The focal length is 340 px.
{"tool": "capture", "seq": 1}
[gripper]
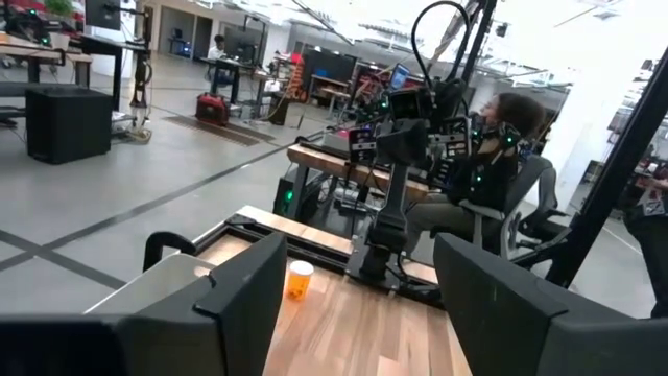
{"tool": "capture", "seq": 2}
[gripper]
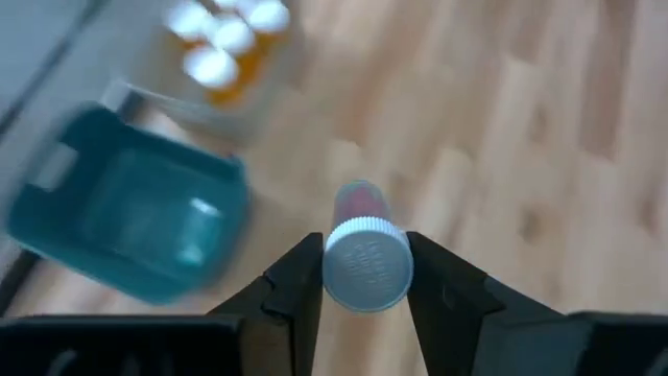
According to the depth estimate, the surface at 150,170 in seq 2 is 0.4 m from the camera.
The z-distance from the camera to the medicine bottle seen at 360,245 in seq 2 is 0.1 m.
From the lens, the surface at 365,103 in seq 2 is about 0.4 m away.
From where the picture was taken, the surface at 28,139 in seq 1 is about 2.7 m away.
